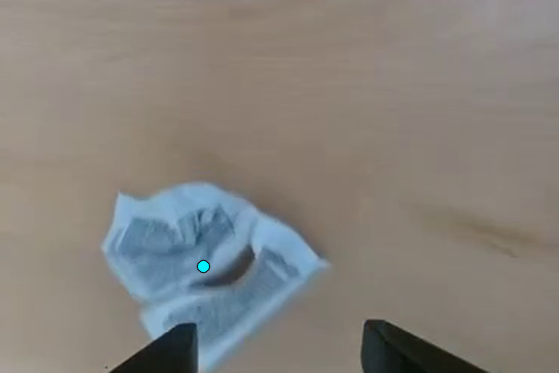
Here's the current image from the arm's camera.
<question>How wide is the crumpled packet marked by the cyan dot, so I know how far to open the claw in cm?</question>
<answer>5.6</answer>
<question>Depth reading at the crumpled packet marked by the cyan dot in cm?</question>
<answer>15.2</answer>
